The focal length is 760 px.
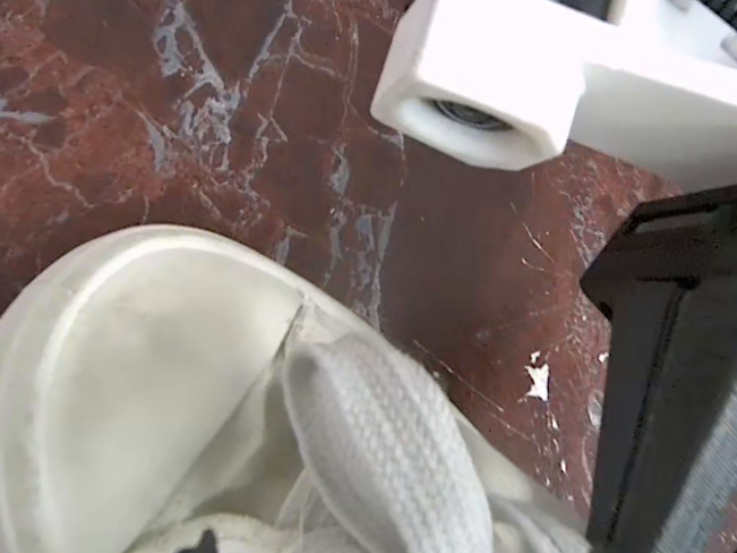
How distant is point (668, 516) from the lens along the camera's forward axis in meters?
0.13

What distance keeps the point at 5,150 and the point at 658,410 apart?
0.599ft

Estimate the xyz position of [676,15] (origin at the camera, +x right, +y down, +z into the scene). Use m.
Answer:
(0.057, -0.045, 0.132)

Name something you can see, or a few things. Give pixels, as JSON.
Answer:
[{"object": "knotted laces", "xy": [377, 456]}]

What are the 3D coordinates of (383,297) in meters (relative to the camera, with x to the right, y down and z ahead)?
(0.005, 0.004, 0.247)

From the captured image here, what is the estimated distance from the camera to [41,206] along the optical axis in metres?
0.22

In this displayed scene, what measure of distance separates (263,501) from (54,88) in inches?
5.41

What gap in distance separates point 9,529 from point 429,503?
80 millimetres

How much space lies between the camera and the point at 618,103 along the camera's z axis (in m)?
0.13

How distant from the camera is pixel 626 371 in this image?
6.03 inches

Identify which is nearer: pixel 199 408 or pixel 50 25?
pixel 199 408

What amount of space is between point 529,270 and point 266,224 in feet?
0.31

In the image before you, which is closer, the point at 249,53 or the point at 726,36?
the point at 726,36

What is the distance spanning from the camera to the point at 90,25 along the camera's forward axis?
0.793 feet

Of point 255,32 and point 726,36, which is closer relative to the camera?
point 726,36

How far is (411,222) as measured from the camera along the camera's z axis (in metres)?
0.26

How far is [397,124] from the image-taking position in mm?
141

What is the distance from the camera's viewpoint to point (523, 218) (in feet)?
0.92
